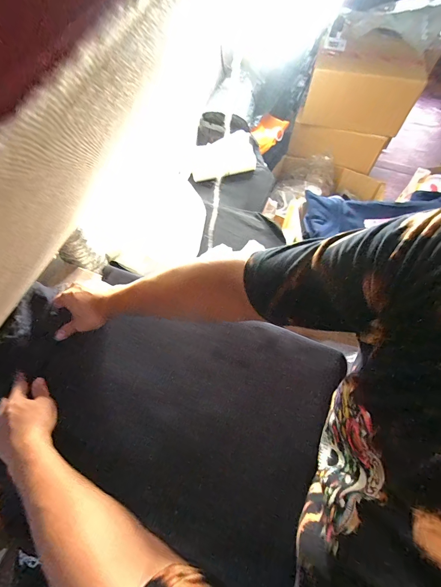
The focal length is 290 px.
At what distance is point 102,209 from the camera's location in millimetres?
1544

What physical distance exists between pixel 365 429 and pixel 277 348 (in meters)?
0.258

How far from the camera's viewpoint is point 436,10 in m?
1.462

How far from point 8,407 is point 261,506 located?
1.308 feet

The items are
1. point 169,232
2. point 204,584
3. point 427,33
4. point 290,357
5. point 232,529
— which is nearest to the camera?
point 204,584

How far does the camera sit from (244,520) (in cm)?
40.1

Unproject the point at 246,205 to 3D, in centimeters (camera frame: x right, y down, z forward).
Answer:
(9.3, -33.7, 117.2)

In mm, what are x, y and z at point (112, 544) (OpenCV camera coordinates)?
(-101, 234, 251)

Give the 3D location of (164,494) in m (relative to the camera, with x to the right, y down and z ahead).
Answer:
(-0.083, 0.295, 0.405)

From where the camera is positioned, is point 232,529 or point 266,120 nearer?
point 232,529

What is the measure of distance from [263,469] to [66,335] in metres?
0.393

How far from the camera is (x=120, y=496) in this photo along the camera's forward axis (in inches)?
15.25

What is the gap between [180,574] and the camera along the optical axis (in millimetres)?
225

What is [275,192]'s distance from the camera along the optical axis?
154.7 centimetres

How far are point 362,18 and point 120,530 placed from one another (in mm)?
2006

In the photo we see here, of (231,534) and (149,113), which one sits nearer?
(231,534)

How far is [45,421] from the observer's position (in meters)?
0.387

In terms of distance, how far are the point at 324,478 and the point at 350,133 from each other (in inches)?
63.59

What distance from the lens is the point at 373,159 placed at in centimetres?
161.5

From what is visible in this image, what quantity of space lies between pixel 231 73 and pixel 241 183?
458 millimetres

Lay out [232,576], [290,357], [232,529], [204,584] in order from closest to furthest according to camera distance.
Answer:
[204,584] → [232,576] → [232,529] → [290,357]

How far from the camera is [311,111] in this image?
144.8 centimetres

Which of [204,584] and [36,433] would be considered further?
[36,433]
